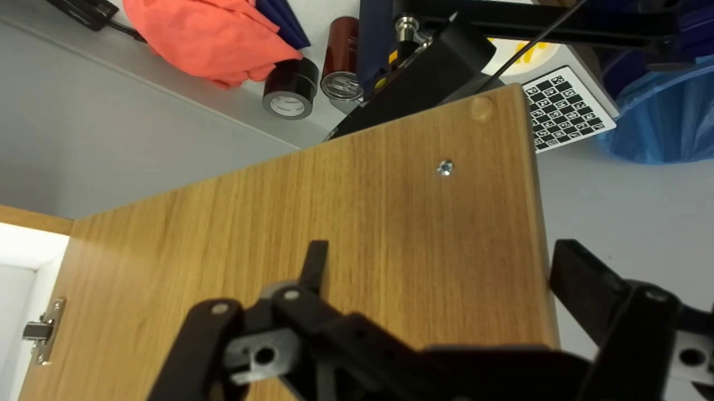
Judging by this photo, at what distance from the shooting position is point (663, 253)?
1.283 metres

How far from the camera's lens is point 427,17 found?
0.333 m

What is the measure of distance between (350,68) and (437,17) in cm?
44.8

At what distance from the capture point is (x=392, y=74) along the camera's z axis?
0.290 meters

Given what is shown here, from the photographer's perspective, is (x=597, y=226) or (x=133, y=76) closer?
(x=133, y=76)

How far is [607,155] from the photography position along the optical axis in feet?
4.641

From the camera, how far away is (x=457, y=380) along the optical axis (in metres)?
0.075

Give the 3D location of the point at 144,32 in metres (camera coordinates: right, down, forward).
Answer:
(-0.403, -0.319, 0.772)

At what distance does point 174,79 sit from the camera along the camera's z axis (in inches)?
36.12

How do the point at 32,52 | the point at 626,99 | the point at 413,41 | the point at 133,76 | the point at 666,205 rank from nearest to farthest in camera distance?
1. the point at 413,41
2. the point at 32,52
3. the point at 133,76
4. the point at 626,99
5. the point at 666,205

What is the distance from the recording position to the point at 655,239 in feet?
4.276

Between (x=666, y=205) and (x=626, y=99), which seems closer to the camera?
(x=626, y=99)

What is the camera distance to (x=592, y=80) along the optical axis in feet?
3.042

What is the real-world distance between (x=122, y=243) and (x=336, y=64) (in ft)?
1.793

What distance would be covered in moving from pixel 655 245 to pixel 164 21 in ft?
4.875

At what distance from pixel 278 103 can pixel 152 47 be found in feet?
0.954

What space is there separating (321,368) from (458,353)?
0.032 meters

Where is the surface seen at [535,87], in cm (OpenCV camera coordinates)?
(41.6, -26.9, 96.2)

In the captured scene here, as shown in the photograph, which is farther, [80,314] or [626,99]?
[626,99]

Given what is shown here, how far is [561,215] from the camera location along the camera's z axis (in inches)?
56.21

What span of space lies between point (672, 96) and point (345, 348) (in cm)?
157.4

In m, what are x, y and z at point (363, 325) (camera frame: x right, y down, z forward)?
(0.001, 0.029, 0.094)

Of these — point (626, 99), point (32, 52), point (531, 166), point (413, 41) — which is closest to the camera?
point (531, 166)
